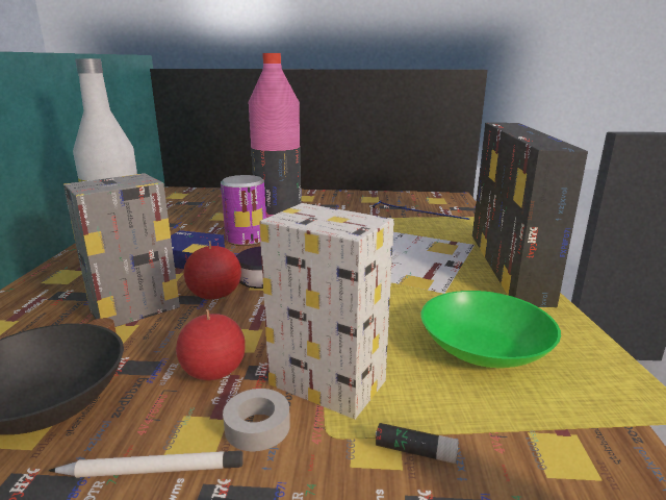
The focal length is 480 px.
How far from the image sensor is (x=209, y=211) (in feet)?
3.330

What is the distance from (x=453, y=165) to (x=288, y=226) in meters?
0.841

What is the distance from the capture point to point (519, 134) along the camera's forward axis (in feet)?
2.179

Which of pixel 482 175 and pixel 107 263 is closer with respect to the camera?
pixel 107 263

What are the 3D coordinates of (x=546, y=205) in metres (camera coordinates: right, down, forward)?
(0.257, -0.053, 0.573)

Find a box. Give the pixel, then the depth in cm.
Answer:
(124, 246), 55.4 cm

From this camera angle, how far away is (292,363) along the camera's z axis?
44.5cm

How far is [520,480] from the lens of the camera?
1.203 ft

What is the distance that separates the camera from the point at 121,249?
553 millimetres

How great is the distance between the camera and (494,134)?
73.8cm

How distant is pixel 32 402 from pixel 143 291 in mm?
174

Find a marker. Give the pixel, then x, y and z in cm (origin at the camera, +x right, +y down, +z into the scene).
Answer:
[152, 464], at (-13.9, 16.5, 36.8)

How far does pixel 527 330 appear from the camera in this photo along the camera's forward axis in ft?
1.784

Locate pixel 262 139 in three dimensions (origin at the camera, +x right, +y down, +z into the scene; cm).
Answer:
(-12.1, -19.0, 81.8)

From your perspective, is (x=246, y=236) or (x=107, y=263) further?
(x=246, y=236)

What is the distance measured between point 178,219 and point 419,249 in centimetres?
49.1

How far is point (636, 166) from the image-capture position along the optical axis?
1529 mm

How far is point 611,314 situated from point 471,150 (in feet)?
3.324

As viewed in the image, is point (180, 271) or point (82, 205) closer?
point (82, 205)
